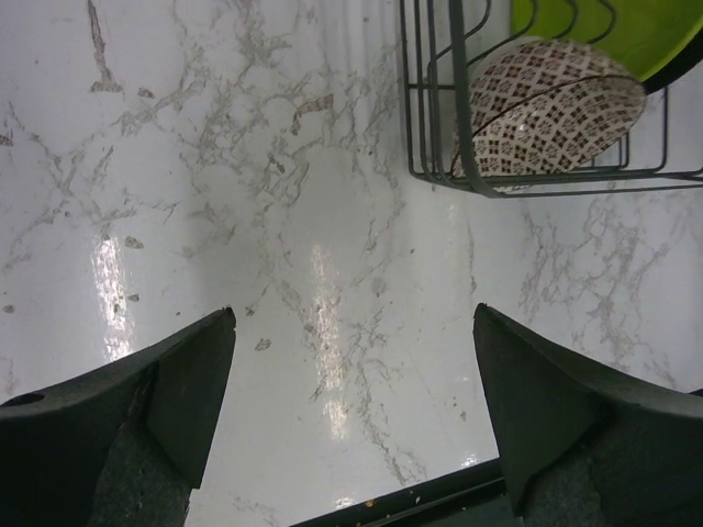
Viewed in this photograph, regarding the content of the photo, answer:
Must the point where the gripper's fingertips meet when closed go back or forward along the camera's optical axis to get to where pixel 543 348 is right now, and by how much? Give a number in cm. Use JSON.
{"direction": "back", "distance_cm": 4.6}

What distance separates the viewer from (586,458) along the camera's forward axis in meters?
0.076

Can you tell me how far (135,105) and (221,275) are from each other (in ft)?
0.372

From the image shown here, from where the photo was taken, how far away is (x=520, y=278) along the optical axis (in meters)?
0.366

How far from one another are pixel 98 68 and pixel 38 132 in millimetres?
49

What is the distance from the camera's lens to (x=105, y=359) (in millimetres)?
261

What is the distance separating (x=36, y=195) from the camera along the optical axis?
24.1 cm

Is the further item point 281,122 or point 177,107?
point 281,122

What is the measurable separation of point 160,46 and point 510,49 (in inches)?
8.11

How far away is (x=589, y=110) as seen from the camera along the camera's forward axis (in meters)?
0.282

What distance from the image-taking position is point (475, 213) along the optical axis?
13.55 inches

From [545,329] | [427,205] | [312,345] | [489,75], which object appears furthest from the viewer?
[545,329]

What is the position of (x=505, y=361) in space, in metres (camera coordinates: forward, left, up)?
(0.117, -0.040, -0.026)

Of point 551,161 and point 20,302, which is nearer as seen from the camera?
point 20,302

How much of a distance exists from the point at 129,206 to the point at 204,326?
0.567 ft

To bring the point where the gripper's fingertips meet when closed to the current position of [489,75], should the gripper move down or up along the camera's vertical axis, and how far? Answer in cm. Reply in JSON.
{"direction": "up", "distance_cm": 12.5}

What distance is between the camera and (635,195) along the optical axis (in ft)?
1.333

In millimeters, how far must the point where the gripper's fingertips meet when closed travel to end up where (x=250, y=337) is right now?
161

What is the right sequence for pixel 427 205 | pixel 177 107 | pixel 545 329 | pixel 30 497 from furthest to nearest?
pixel 545 329
pixel 427 205
pixel 177 107
pixel 30 497

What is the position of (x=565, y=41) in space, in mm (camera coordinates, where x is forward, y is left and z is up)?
(233, -113, 123)

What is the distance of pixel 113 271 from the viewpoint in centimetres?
25.8

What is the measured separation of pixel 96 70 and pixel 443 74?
0.232 metres

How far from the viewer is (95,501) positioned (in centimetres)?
7.3

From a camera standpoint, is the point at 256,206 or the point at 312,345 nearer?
the point at 256,206

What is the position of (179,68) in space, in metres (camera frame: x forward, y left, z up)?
(0.261, 0.109, 0.120)

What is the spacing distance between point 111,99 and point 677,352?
553 millimetres

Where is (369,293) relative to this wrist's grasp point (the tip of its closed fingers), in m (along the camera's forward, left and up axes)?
(0.169, -0.010, -0.002)
